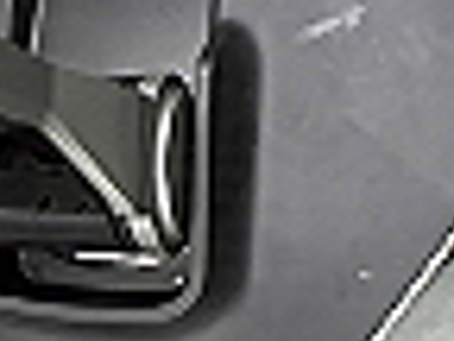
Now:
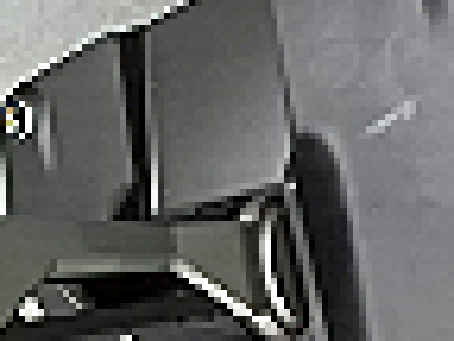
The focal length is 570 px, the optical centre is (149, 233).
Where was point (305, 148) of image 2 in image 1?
[227, 35]
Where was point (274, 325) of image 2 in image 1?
[153, 233]
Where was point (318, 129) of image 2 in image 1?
[246, 21]
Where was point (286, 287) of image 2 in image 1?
[175, 192]
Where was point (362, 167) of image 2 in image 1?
[287, 72]
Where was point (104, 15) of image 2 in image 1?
out of view
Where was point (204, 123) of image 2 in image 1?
[108, 1]
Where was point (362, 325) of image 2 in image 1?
[245, 256]
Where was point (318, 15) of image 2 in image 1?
out of view
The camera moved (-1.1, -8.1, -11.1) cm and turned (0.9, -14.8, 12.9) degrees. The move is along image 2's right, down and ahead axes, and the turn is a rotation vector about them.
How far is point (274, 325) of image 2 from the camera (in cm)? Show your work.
In image 1: (153, 233)
Lens distortion: small
Corrected for the turn = (153, 233) rotated by (-0.9, 14.8, -12.9) degrees = (304, 224)
Parallax in y = 224 - 325 = -101 px
Pixels from centre = 224 - 233 = -9 px
Depth = (focal length · move down - pixels from centre · move ahead) / parallax = (570 · (-8.1) - (-9) · (-11.1)) / (-101) = (-4617 - 99.9) / (-101) = -4716.9 / (-101) = 46.7 cm
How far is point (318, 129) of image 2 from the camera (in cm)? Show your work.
In image 1: (246, 21)
Lens distortion: small
Corrected for the turn = (246, 21) rotated by (-0.9, 14.8, -12.9) degrees = (351, -18)
Parallax in y = -18 - 129 = -147 px
Pixels from centre = -18 - 233 = -251 px
Depth = (focal length · move down - pixels from centre · move ahead) / parallax = (570 · (-8.1) - (-251) · (-11.1)) / (-147) = (-4617 - 2786.1) / (-147) = -7403.1 / (-147) = 50.4 cm
